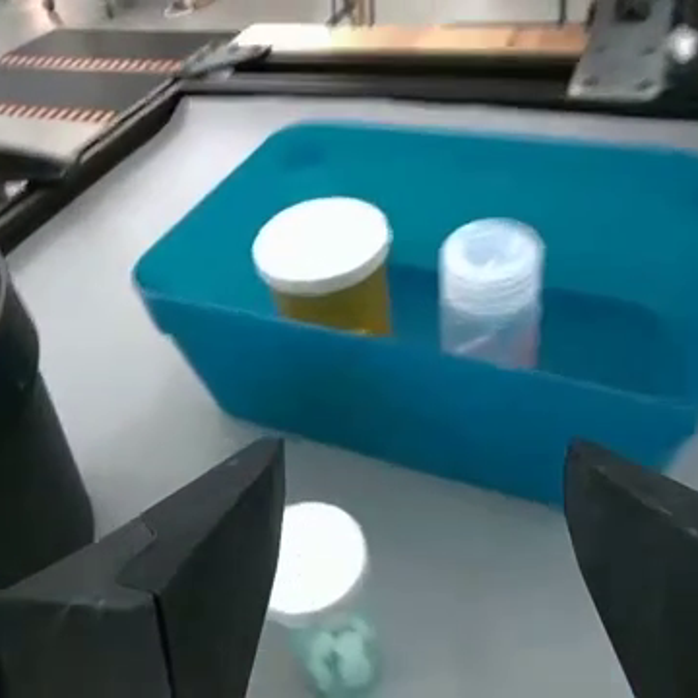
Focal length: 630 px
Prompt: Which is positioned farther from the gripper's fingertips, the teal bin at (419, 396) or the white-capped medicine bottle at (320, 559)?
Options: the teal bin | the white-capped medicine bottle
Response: the teal bin

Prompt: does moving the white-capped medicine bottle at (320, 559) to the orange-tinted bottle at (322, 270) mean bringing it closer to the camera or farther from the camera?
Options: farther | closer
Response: farther

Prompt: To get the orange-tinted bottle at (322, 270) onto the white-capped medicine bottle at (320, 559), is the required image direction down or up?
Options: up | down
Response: down

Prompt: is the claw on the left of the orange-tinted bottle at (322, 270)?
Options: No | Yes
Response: No

